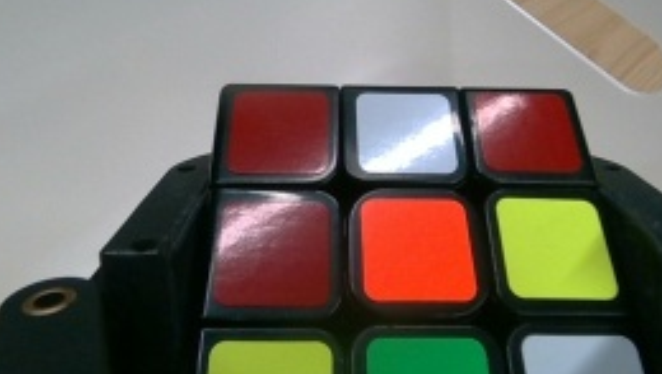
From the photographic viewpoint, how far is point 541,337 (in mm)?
73

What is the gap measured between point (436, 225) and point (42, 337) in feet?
0.17

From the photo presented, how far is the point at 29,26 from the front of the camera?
0.17 metres

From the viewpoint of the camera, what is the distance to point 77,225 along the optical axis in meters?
0.23

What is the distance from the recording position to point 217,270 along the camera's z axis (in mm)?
80

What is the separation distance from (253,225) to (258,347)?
0.02 m

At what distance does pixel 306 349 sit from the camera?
0.07 metres

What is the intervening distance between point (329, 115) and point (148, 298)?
4.2 cm

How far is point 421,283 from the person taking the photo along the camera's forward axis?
0.08 meters

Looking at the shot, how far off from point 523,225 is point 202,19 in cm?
16.2

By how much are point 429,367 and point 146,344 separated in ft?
0.12

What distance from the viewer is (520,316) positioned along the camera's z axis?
0.07m

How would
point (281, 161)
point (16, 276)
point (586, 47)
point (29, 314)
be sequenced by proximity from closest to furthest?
point (29, 314) → point (281, 161) → point (16, 276) → point (586, 47)

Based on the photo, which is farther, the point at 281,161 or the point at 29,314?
the point at 281,161

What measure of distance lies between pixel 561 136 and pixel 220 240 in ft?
0.19

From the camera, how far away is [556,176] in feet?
0.29

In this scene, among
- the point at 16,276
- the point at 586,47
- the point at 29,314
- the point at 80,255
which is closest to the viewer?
the point at 29,314

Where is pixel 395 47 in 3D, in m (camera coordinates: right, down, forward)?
(0.034, -0.073, 0.283)

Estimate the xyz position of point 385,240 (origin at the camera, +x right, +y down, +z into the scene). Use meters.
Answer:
(0.008, 0.008, 0.082)

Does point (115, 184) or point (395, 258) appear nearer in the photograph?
point (395, 258)

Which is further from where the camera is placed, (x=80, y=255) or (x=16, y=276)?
(x=80, y=255)

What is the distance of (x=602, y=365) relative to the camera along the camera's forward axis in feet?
0.23

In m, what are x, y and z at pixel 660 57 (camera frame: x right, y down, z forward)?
(0.205, -0.081, 0.335)
